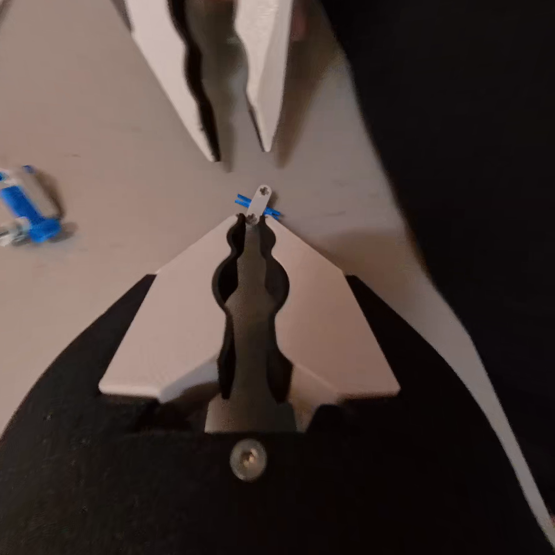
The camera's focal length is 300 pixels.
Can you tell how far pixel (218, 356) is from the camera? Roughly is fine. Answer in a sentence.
I'd estimate 72 mm.
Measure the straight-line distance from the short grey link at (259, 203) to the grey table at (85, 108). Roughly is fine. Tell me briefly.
Best guess: 130 mm.
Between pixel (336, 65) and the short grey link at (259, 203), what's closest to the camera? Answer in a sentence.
The short grey link at (259, 203) is in front.
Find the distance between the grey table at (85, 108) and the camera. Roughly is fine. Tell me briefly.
Estimated at 170 mm.
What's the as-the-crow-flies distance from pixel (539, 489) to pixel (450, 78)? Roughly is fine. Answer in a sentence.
It's about 181 mm.
